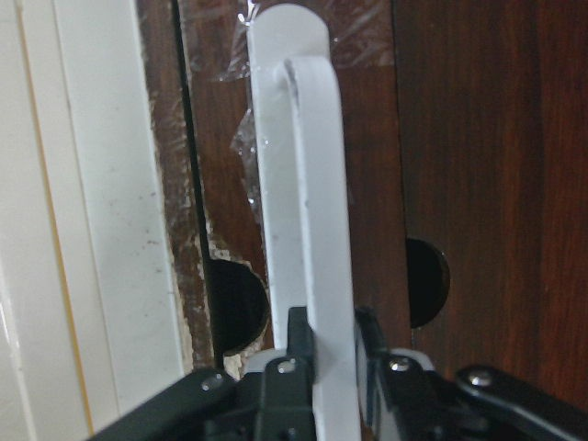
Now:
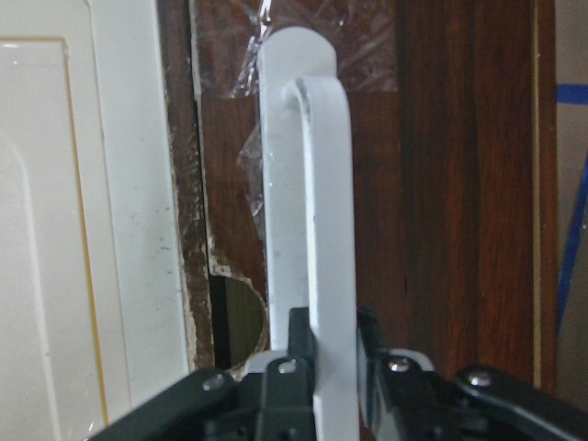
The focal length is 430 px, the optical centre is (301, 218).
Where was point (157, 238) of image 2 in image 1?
[142, 230]
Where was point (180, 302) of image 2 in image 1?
[173, 306]
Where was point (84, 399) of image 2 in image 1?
[67, 420]
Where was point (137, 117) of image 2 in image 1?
[109, 81]
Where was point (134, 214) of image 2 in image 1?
[113, 202]
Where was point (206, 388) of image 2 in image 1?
on the gripper
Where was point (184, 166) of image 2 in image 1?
[169, 141]
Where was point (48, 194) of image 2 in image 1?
[8, 180]
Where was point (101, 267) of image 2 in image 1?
[77, 267]
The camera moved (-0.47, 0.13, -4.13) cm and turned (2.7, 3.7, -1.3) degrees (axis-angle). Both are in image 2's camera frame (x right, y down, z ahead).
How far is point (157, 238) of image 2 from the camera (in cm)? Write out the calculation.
Match in image 1: (142, 230)
Lens distortion: small
With the camera's turn undone = (142, 230) rotated by (-2.7, -3.7, 1.3) degrees = (109, 247)
Disparity in x = 109 - 157 = -48 px
Pixels from centre = 109 - 301 = -192 px
Depth = (focal length * move right - pixels from centre * move ahead) / disparity = (430 * (-0.47) - (-192) * (-4.13)) / (-48) = (-202.1 - 792.96) / (-48) = -995.06 / (-48) = 20.7 cm
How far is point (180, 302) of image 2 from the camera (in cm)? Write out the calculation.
Match in image 1: (173, 306)
Lens distortion: small
With the camera's turn undone = (173, 306) rotated by (-2.7, -3.7, 1.3) degrees = (138, 326)
Disparity in x = 138 - 180 = -42 px
Pixels from centre = 138 - 301 = -163 px
Depth = (focal length * move right - pixels from centre * move ahead) / disparity = (430 * (-0.47) - (-163) * (-4.13)) / (-42) = (-202.1 - 673.19) / (-42) = -875.29 / (-42) = 20.8 cm
